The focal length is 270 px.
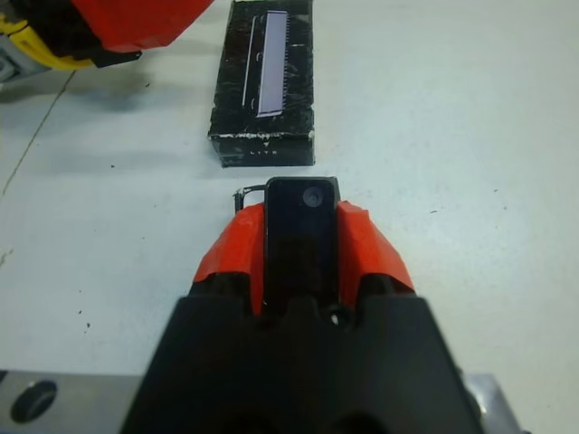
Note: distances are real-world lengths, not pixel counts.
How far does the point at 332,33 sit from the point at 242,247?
195 millimetres

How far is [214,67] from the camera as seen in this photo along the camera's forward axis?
0.192 m

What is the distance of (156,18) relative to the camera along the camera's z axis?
0.100 m

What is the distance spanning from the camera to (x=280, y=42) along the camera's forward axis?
159mm

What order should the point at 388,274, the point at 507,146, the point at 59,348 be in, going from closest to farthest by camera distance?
the point at 388,274
the point at 59,348
the point at 507,146

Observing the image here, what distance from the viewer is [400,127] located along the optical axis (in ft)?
0.542

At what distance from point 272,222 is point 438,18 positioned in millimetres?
216

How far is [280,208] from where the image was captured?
0.110 metres

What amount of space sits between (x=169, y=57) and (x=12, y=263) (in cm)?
16.7

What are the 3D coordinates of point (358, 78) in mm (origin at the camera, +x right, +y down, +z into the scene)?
(41, -105, 181)

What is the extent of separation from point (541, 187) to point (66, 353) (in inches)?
10.14

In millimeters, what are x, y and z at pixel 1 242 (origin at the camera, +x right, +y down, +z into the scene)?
(-166, 5, 145)

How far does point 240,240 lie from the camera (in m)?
0.088

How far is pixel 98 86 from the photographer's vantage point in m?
0.189

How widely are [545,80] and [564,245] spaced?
11.8 centimetres

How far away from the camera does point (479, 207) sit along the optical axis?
0.476 ft

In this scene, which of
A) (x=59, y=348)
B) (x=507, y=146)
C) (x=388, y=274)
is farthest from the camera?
(x=507, y=146)

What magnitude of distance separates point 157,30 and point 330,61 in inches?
4.77

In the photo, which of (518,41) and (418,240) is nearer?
(418,240)

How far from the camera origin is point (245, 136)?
0.137 m

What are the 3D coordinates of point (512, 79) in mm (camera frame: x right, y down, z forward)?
(142, -103, 176)

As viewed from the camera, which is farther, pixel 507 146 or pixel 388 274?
pixel 507 146

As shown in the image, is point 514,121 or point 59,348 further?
point 514,121
